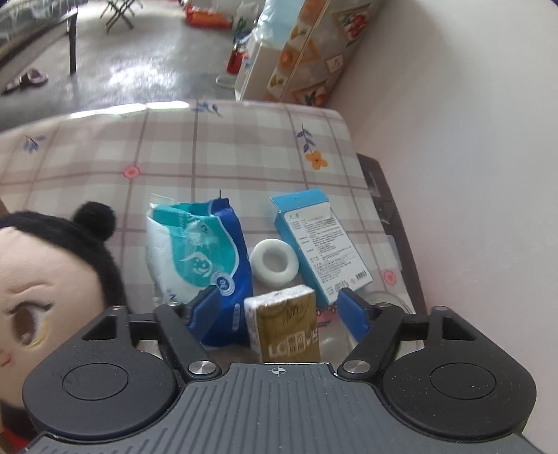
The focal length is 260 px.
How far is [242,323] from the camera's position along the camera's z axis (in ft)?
0.617

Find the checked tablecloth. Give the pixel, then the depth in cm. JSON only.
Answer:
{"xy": [244, 147], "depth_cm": 32.3}

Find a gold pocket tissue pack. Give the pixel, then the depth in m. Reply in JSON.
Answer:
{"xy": [284, 327], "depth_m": 0.181}

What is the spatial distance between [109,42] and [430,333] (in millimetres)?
2010

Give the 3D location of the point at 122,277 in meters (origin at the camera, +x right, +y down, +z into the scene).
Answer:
(-0.139, 0.042, 0.199)

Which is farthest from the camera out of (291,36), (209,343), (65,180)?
(291,36)

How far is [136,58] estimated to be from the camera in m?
1.068

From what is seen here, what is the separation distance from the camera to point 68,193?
21.1cm

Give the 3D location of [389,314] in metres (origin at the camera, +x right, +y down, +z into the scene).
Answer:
(0.040, 0.031, 0.086)

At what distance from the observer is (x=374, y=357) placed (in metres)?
0.063

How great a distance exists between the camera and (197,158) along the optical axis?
0.959 ft

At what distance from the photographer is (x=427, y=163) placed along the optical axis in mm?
456

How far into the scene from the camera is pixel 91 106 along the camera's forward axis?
0.796 metres

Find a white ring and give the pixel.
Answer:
(276, 258)

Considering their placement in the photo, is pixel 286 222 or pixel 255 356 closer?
pixel 255 356

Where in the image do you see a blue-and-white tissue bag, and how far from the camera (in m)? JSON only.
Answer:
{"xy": [201, 251], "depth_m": 0.194}

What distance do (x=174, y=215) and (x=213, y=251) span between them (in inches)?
1.73

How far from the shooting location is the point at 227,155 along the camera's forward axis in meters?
0.309

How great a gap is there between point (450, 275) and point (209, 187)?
0.425 metres

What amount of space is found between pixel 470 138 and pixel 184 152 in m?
0.463

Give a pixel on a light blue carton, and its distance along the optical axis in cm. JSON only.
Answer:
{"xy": [316, 241], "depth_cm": 26.7}

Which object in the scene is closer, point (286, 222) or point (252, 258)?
point (252, 258)

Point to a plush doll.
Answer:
[38, 276]
